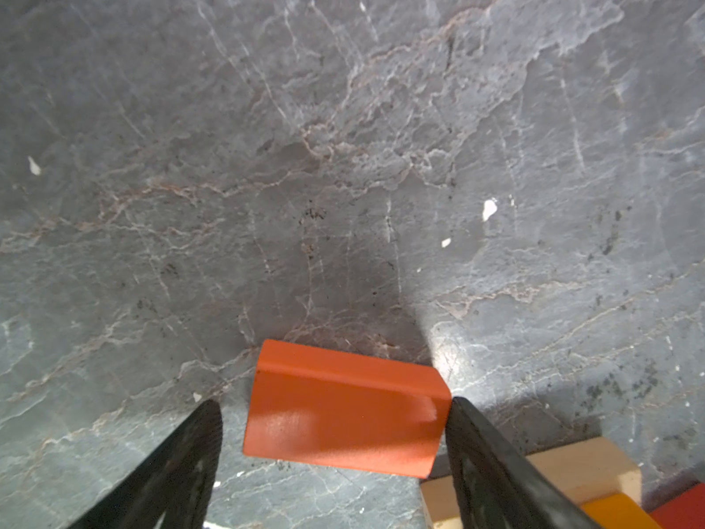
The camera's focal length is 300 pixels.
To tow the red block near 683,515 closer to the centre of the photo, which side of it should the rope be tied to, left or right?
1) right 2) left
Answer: 2
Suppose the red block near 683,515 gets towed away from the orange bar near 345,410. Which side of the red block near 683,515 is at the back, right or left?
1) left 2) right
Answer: 1
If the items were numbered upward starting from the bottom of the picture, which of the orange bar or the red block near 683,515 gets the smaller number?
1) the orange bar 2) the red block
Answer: 2
